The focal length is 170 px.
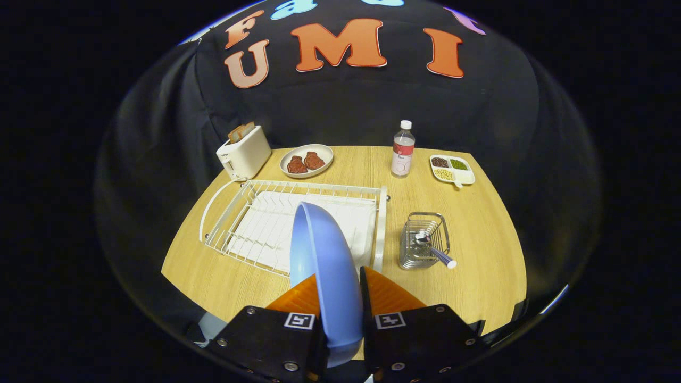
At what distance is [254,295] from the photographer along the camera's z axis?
28.3 centimetres

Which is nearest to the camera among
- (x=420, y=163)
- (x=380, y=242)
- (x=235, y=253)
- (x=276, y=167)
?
(x=380, y=242)

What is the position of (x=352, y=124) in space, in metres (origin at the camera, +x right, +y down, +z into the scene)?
(0.026, -0.347, 0.652)

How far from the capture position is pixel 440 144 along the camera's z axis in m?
0.64

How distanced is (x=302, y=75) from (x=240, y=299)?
0.84 m

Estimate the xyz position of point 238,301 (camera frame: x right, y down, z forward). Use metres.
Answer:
(-0.246, 0.270, 0.268)

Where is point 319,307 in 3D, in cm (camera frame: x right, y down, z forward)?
(-1.5, 7.2, 8.1)

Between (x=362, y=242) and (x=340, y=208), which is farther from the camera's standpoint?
(x=340, y=208)

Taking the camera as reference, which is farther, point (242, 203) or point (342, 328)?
point (242, 203)

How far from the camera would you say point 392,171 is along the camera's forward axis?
50.7 centimetres

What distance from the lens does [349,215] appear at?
1.361ft

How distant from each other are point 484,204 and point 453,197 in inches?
4.26

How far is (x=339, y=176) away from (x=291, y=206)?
18.7cm

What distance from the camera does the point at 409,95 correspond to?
1.639 ft

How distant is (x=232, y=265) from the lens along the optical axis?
337 millimetres

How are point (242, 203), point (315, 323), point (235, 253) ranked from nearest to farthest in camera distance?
point (315, 323)
point (235, 253)
point (242, 203)

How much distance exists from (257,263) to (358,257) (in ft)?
0.76

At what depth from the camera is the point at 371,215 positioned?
1.340 ft

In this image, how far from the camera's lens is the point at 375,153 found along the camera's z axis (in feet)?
2.02

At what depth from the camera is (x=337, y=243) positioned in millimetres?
112

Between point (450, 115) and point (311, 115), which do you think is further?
point (311, 115)

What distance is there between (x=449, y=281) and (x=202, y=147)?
123.6 cm

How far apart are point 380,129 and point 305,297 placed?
0.70 m
